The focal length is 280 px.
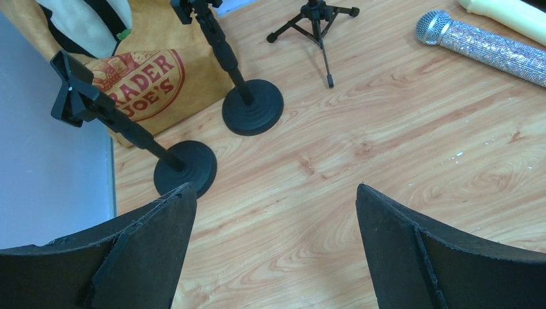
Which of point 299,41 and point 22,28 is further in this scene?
point 299,41

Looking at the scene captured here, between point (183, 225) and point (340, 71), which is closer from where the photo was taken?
point (183, 225)

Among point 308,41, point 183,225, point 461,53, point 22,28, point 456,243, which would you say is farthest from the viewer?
point 308,41

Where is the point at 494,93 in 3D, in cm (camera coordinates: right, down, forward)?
(31.5, -9.4, 40.1)

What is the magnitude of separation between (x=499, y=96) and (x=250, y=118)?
37.3 centimetres

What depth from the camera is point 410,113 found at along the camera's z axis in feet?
1.37

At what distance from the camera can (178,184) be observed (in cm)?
43.8

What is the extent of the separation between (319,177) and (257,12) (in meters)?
0.40

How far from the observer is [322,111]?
1.494 ft

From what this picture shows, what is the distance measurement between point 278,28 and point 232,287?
479 mm

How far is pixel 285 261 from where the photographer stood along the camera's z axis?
371 mm

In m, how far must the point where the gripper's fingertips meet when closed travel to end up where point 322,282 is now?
0.25

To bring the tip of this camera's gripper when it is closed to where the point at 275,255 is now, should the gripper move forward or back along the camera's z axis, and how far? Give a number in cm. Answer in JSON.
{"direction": "forward", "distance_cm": 22.8}

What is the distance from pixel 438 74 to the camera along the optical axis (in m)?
0.43

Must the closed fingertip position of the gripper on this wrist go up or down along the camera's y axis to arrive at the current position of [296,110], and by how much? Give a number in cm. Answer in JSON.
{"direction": "up", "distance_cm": 9.6}

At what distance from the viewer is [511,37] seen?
1.415 feet

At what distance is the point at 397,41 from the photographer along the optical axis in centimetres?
48.0

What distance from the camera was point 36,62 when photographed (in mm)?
498

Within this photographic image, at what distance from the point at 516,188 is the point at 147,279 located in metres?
0.42

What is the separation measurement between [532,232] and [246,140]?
1.297 ft

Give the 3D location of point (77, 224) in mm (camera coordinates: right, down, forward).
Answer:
(-319, 108, 439)

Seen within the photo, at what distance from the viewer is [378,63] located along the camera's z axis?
46.9 centimetres

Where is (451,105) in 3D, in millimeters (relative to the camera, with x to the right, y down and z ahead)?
(256, -76, 408)

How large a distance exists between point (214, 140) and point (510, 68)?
459 millimetres

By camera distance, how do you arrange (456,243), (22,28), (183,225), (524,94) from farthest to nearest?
(524,94)
(22,28)
(183,225)
(456,243)

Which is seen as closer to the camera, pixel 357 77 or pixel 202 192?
pixel 202 192

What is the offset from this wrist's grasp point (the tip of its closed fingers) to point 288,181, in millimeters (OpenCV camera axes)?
(17, 19, 269)
